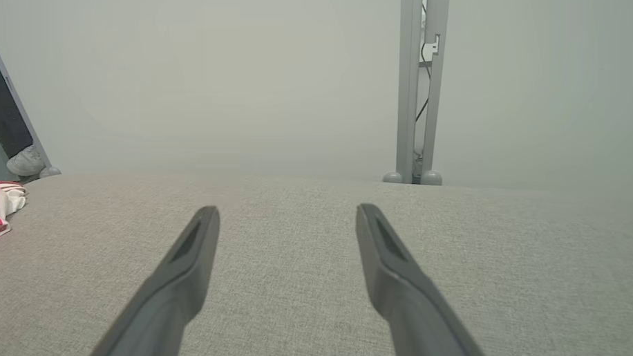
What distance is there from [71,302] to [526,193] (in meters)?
0.47

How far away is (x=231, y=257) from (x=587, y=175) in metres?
0.66

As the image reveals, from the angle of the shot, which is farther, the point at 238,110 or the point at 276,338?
the point at 238,110

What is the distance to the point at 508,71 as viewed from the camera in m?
0.60

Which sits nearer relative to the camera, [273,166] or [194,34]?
[194,34]

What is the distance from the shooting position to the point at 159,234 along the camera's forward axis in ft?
1.13

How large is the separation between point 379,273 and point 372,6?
0.60 m

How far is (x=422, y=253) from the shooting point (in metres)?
0.30

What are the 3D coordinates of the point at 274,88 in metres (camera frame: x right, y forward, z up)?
(-0.086, 0.689, 0.181)

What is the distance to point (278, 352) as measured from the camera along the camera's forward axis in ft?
0.72

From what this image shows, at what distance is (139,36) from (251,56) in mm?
253

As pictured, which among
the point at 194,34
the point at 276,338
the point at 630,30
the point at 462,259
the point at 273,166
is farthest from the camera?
the point at 273,166

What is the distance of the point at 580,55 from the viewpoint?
56.5 centimetres

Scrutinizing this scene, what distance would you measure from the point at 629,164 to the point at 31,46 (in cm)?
125.8

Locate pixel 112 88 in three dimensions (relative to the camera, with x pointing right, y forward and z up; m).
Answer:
(-0.478, 0.758, 0.211)

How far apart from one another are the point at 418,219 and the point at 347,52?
0.39m

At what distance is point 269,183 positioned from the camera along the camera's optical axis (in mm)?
458

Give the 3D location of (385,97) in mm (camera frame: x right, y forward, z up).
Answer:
(127, 658, 151)

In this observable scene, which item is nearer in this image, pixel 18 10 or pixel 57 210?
pixel 57 210

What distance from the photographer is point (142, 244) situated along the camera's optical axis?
1.087ft

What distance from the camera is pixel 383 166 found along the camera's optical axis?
726mm

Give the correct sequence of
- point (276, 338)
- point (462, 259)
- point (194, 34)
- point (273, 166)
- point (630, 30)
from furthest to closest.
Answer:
1. point (273, 166)
2. point (194, 34)
3. point (630, 30)
4. point (462, 259)
5. point (276, 338)

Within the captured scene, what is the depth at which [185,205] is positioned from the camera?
404 mm
